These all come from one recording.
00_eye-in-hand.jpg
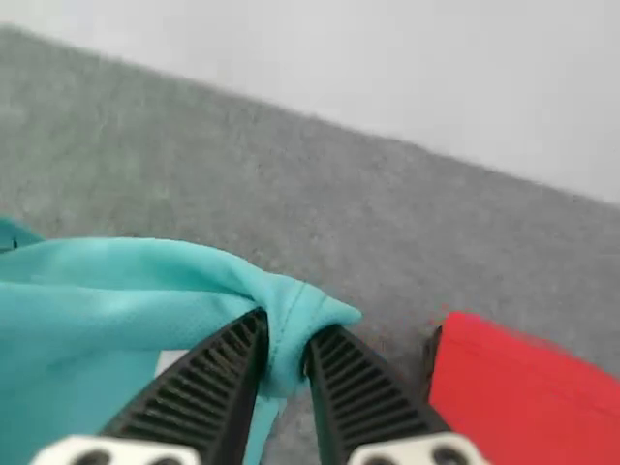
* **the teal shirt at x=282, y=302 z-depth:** 126 millimetres
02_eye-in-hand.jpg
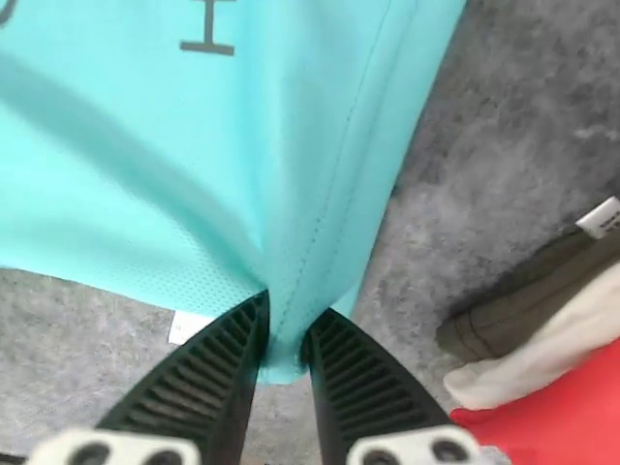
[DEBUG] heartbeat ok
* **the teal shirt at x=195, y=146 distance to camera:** 144 millimetres
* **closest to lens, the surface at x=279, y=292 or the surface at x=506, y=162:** the surface at x=279, y=292
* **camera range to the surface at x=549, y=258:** 164 millimetres
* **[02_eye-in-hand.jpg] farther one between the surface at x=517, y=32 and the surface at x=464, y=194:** the surface at x=464, y=194
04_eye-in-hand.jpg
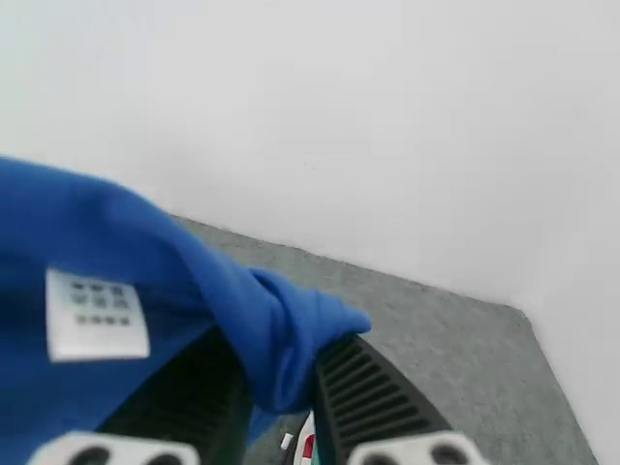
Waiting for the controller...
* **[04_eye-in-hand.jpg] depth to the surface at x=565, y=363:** 616 millimetres
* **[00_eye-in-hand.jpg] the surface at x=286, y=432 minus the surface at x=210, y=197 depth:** -83 millimetres
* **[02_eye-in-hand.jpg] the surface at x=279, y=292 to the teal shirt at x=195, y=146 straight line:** 57 millimetres
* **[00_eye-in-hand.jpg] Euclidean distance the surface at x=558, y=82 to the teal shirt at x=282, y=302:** 411 millimetres
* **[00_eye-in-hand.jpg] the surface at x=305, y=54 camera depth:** 437 millimetres
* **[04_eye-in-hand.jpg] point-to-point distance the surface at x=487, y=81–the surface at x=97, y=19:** 448 millimetres
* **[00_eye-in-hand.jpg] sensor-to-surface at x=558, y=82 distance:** 418 millimetres
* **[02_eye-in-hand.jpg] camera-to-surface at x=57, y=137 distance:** 148 millimetres
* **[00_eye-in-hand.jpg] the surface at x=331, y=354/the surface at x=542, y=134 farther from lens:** the surface at x=542, y=134
